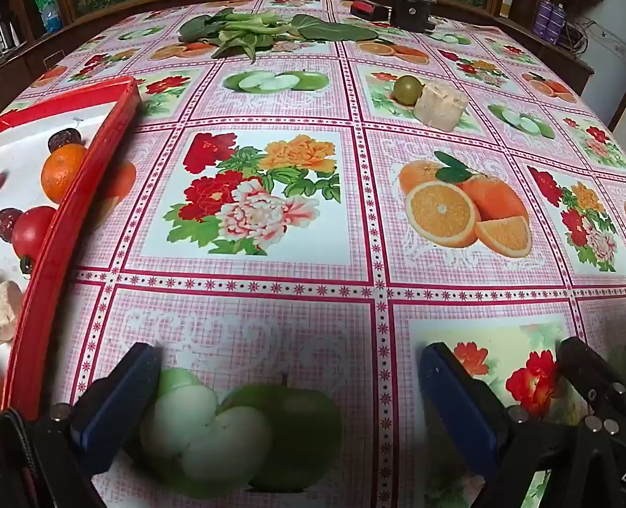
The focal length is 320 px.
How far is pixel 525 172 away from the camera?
0.626 feet

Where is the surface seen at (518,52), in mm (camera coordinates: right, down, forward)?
(358, -339, 365)

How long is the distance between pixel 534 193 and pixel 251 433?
0.733ft

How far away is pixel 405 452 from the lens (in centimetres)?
9.3

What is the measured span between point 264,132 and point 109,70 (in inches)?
10.39

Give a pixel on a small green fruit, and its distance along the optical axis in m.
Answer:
(408, 89), 0.205 m

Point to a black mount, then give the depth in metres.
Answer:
(412, 11), 0.343 metres

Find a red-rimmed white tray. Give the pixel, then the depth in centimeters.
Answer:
[88,169], 12.8 centimeters

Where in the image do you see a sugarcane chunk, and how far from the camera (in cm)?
(440,105), 18.9 cm

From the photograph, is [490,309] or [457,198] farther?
[457,198]

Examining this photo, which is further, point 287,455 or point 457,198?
point 457,198

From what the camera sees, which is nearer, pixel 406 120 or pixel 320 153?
pixel 320 153

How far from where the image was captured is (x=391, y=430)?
3.86 inches

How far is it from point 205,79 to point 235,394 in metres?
0.252

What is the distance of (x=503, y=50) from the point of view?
0.360 meters

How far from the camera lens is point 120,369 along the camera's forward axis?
0.260ft

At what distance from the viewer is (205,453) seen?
0.089 meters

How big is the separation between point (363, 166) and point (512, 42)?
534mm

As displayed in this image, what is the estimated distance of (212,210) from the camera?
148mm

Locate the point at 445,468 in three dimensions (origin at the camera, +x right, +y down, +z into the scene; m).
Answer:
(0.051, 0.079, 0.089)

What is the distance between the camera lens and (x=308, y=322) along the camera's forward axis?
0.120 metres
